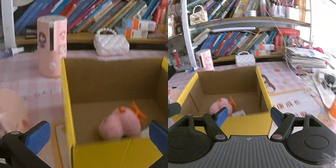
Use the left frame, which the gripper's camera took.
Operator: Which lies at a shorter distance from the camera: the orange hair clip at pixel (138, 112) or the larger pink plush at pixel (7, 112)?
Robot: larger pink plush
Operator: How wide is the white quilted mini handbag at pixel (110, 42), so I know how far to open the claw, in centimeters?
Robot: 13.1
